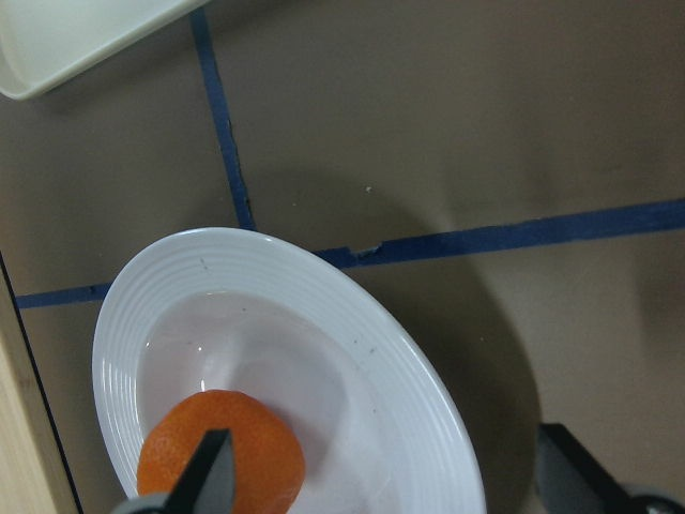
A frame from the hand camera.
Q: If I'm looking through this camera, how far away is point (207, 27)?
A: 23 centimetres.
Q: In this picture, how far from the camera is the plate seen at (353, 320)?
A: 19 centimetres.
